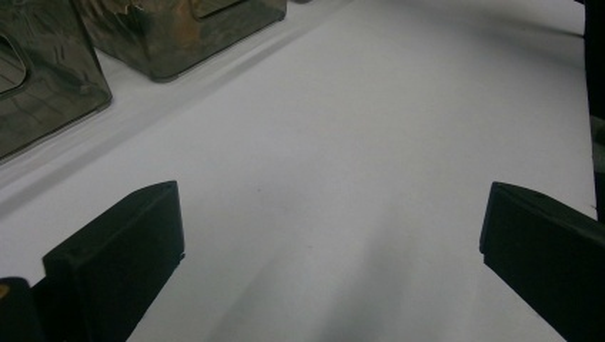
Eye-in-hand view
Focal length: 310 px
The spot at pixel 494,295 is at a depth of 140 millimetres.
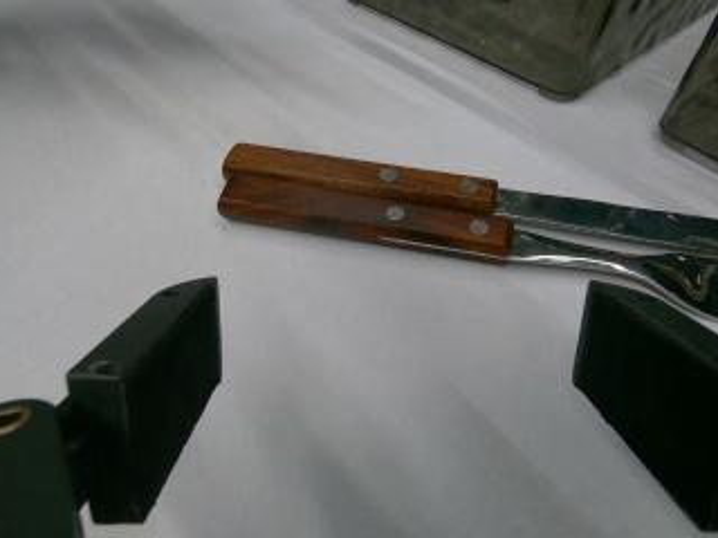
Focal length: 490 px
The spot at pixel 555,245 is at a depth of 152 millimetres.
